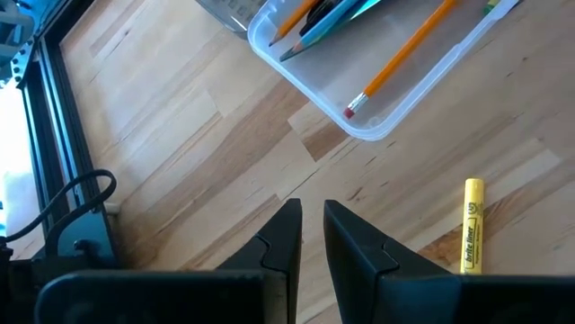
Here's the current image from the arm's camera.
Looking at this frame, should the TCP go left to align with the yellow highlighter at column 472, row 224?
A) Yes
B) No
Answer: B
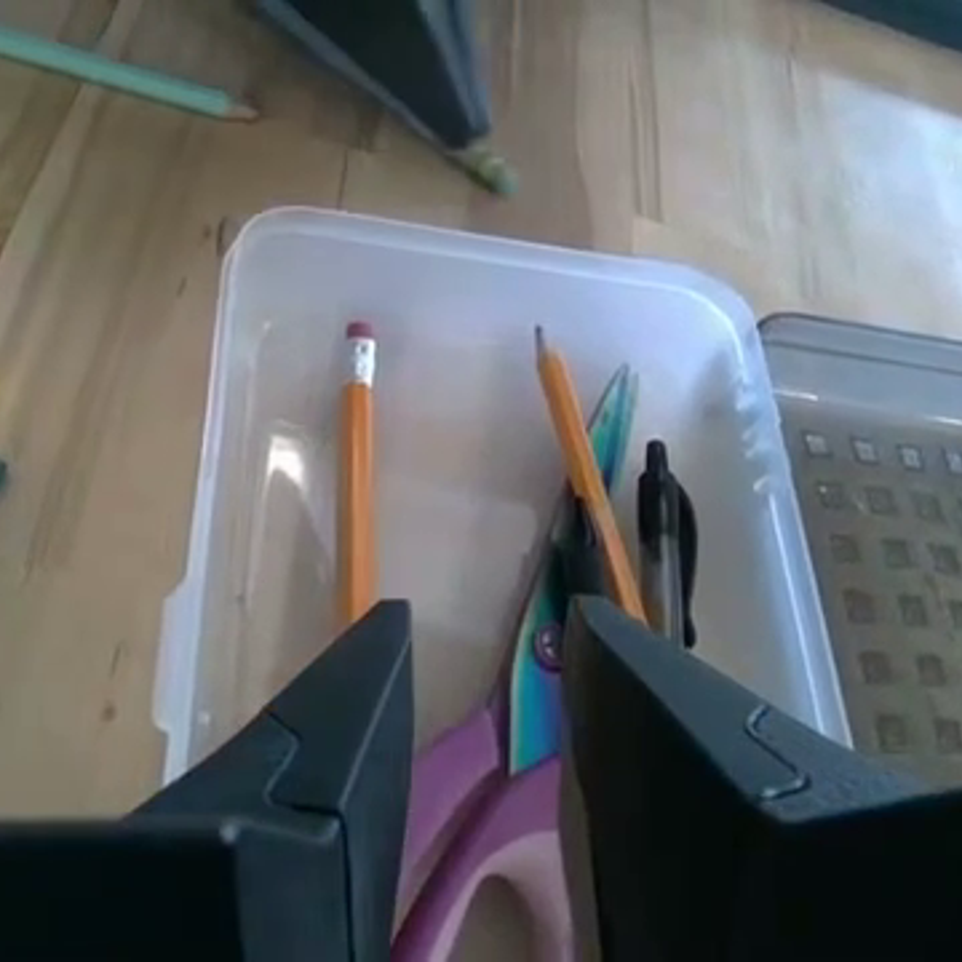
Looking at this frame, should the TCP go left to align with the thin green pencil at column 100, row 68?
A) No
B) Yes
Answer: B
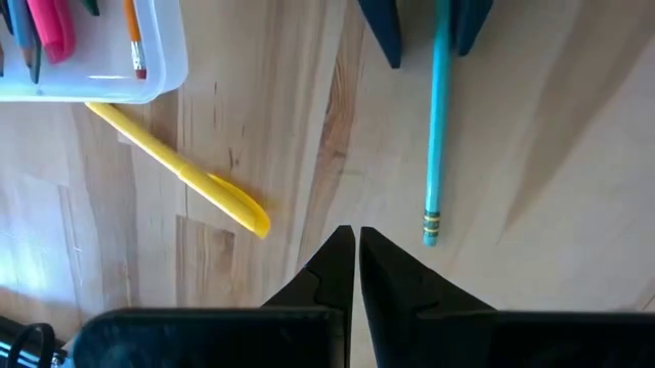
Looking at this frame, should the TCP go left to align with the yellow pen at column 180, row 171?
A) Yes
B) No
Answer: A
